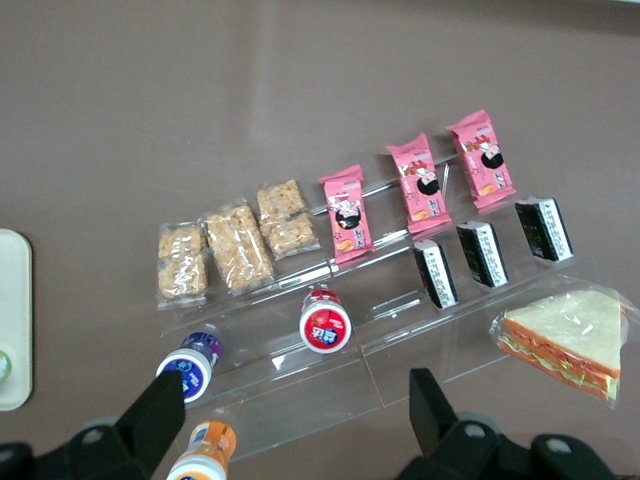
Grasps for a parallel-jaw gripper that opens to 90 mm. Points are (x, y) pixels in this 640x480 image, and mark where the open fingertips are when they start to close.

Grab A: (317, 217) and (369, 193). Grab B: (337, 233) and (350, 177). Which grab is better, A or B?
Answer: A

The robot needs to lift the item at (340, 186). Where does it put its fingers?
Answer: [[322, 221], [369, 212]]

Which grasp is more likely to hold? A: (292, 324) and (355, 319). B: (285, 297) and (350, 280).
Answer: A

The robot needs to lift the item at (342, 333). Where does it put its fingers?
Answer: [[291, 326], [356, 314]]

